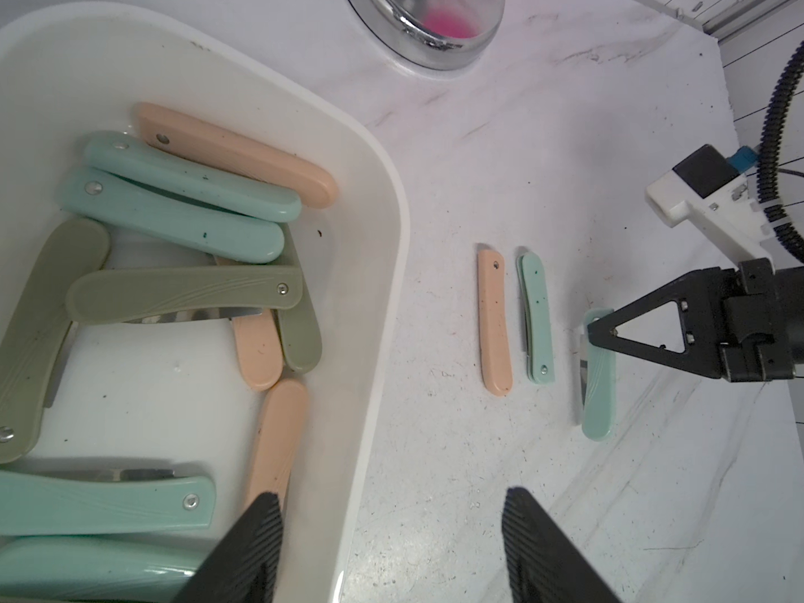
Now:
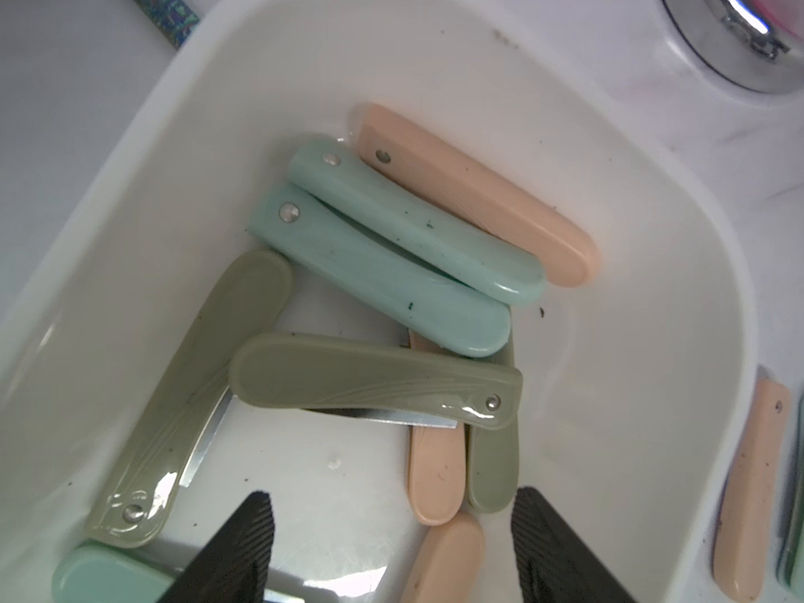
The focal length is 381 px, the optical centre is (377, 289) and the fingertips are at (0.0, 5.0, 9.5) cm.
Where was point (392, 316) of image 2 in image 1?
[194, 247]
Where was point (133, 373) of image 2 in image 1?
out of view
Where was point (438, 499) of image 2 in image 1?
[262, 368]
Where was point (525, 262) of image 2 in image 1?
[283, 192]
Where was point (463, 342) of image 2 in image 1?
[251, 253]
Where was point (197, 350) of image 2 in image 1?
[34, 298]
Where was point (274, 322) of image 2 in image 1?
[99, 267]
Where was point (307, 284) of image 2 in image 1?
[121, 237]
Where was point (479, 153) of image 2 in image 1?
[231, 126]
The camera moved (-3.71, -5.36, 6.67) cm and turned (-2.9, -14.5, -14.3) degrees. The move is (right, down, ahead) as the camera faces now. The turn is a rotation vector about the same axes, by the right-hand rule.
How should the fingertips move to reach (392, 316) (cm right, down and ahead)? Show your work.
Match in image 1: (194, 247)
Lens distortion: small
With the camera's turn undone = (194, 247) rotated by (2.9, 14.5, 14.3) degrees = (317, 202)
Disparity in y = 202 - 316 = -114 px
Pixels from centre = 202 - 289 = -87 px
Depth = (focal length * move down - pixels from centre * move ahead) / disparity = (381 * (-5.36) - (-87) * 6.67) / (-114) = (-2042.16 - (-580.29)) / (-114) = -1461.87 / (-114) = 12.8 cm
Right of the camera = (x - centre x) * depth / focal length = (392 - 377) * 12.8 / 381 = 0.5 cm
Down from the camera = (y - centre y) * depth / focal length = (316 - 289) * 12.8 / 381 = 0.9 cm
From the fingertips = (right, down, depth) - fingertips = (0.5, 0.9, 12.8) - (0.0, 5.0, 9.5) = (0.5, -4.1, 3.3) cm
Would closing now pinch that exact spot? no
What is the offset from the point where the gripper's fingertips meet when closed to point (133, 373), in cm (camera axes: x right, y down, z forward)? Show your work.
Match in image 1: out of view, so can't triangulate
Estimated depth ~ 11.9 cm
Right of the camera = (x - centre x) * depth / focal length = (133 - 377) * 11.9 / 381 = -7.6 cm
Down from the camera = (y - centre y) * depth / focal length = (373 - 289) * 11.9 / 381 = 2.6 cm
From the fingertips = (right, down, depth) - fingertips = (-7.6, 2.6, 11.9) - (0.0, 5.0, 9.5) = (-7.6, -2.4, 2.4) cm
Would closing now pinch that exact spot? no
